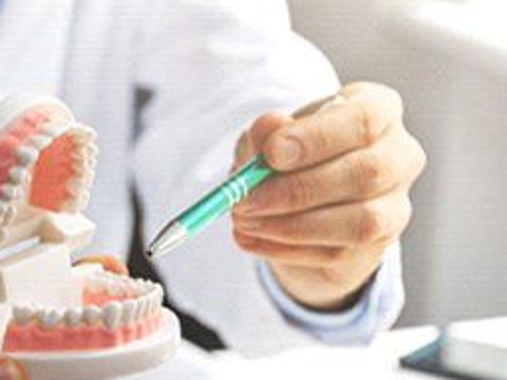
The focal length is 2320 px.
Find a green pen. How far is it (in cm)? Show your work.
Position in the image: (223, 195)
Edges: (148, 257), (340, 96)
Size in the image = sqrt((340 - 148)**2 + (257 - 96)**2) = 251 px
Physical size ~ 12.2 cm
Distance = focal length * physical size / size in the image = 2320 * 12.2 / 251 = 112.8 cm
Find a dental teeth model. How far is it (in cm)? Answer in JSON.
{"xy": [40, 251], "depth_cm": 104.6}
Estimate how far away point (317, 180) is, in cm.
126.6
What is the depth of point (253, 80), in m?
1.542
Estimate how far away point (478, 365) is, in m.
1.466
